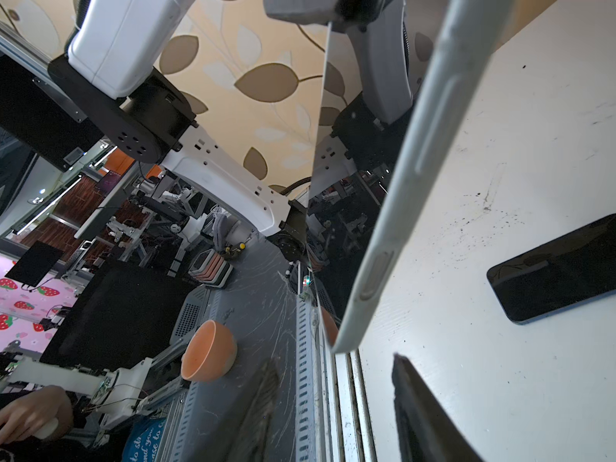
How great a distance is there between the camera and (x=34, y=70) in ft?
1.961

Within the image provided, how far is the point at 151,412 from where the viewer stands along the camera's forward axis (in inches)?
30.73

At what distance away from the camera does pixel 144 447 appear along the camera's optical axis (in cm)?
76.8

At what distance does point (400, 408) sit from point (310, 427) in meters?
0.373

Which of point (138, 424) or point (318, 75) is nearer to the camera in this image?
point (318, 75)

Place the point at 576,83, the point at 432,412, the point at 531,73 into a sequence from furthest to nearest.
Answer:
the point at 531,73 > the point at 576,83 > the point at 432,412

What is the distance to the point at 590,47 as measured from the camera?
364mm

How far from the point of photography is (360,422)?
0.343 metres

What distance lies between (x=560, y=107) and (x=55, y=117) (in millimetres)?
1082

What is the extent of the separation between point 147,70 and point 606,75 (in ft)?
1.994

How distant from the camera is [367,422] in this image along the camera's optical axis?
336 millimetres

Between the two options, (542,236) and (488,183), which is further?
(488,183)

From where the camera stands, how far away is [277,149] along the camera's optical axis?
724 mm

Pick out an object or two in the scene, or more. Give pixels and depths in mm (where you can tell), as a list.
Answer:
- case (378, 264)
- bare black phone (582, 268): 246 mm

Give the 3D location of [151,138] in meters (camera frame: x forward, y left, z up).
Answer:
(0.356, 0.202, 0.114)

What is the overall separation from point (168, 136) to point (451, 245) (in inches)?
16.94

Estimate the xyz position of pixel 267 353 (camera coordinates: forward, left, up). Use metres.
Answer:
(0.549, 0.080, -0.235)

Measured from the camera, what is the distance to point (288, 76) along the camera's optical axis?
607mm
